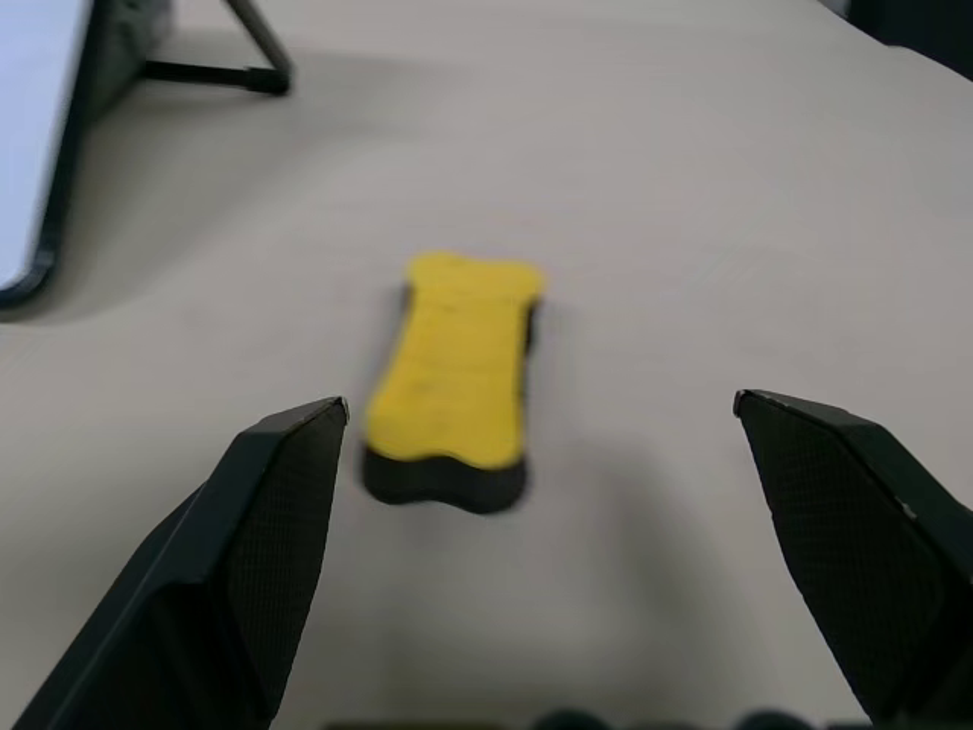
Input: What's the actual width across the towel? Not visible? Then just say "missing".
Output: missing
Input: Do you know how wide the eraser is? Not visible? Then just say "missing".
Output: 3.1 cm
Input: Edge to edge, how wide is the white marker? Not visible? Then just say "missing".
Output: missing
